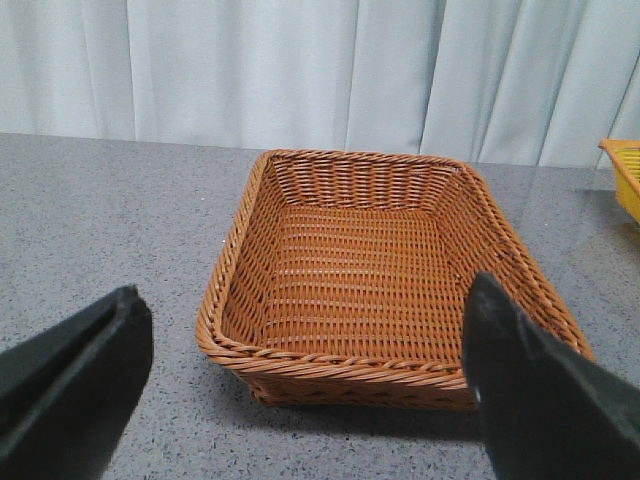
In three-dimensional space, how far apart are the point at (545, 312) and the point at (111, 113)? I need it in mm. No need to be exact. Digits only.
633
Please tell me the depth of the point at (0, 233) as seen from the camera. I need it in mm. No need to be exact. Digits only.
494
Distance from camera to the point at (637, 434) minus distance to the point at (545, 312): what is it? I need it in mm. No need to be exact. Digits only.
-276
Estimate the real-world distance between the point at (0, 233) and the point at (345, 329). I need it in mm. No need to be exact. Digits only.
364
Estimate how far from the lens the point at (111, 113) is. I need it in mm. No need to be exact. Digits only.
717
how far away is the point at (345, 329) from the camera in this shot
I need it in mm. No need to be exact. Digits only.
383
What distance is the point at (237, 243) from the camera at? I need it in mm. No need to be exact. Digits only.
381
